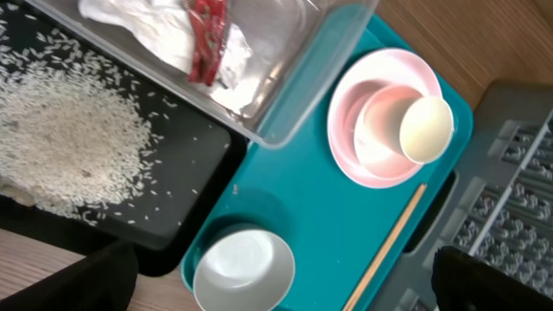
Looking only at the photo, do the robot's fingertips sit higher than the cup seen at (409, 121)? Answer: No.
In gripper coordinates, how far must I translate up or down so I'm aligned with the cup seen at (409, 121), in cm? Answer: Move the gripper 5.1 centimeters down.
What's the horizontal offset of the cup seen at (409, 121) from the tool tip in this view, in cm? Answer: Something like 13.5 centimeters to the right.
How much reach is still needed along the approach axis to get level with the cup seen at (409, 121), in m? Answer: Estimated 0.247 meters.
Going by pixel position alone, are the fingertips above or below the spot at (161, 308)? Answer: In the shot, the fingertips are above the spot at (161, 308).
